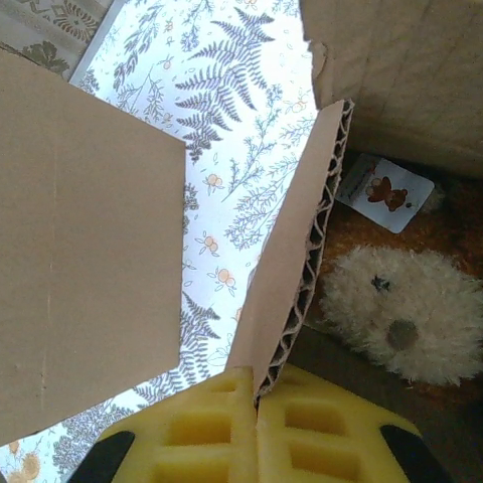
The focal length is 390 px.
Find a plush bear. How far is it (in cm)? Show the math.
Pixel: (408, 312)
Edges: (423, 395), (469, 180)
Size in pixels = √((469 - 423)² + (395 - 180)²) = 220 px
True size ≈ 10.8 cm
Distance from the camera = focal length × true size / size in pixels = 390 × 10.8 / 220 = 19.1 cm
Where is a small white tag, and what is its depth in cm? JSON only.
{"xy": [385, 191], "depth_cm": 20.9}
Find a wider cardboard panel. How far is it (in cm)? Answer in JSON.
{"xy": [55, 252], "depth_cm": 25.5}
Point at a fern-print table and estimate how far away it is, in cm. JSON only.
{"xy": [226, 131], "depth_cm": 38.6}
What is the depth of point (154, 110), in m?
0.425
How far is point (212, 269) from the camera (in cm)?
38.7
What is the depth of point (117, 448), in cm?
5.9
